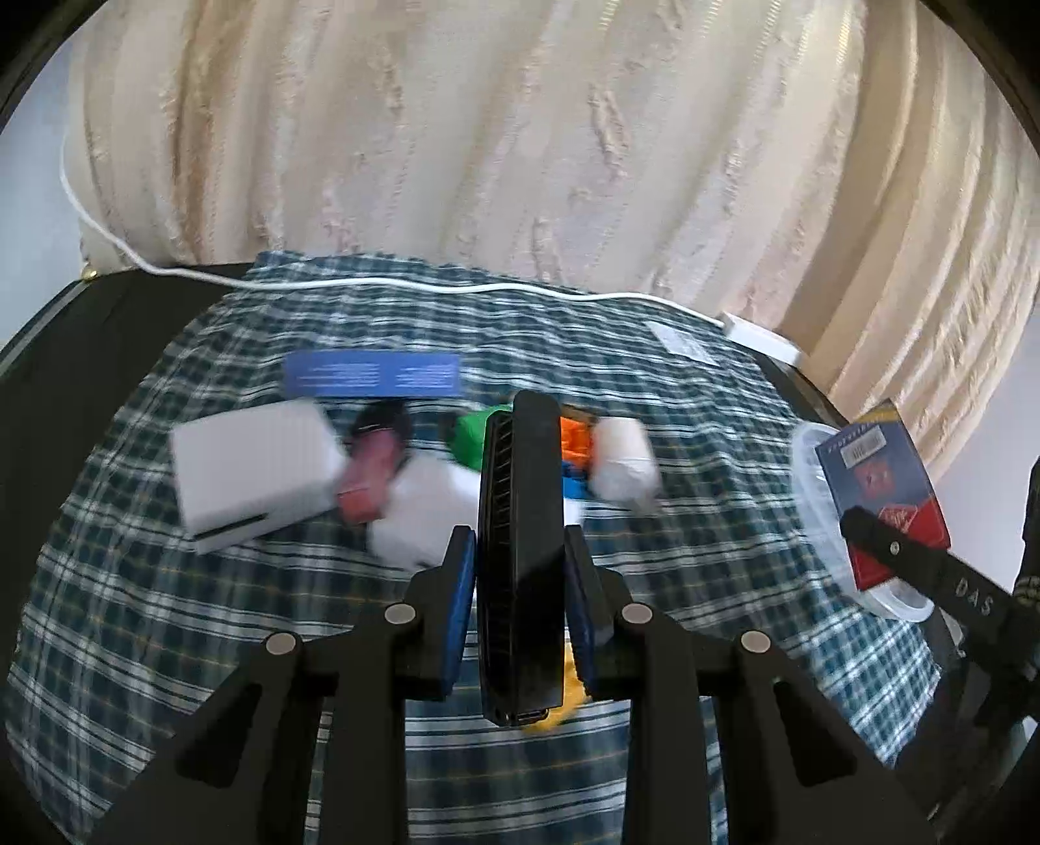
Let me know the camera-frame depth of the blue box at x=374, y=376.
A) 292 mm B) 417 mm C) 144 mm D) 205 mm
D)
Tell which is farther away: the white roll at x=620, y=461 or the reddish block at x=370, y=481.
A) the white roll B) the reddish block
A)
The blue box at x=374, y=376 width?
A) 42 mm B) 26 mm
B)
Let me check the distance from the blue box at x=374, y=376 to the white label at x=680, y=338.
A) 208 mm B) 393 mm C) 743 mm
B)
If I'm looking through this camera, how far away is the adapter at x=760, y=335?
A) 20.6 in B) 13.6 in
A)
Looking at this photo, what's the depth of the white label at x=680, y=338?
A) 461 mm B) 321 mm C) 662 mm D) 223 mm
A)
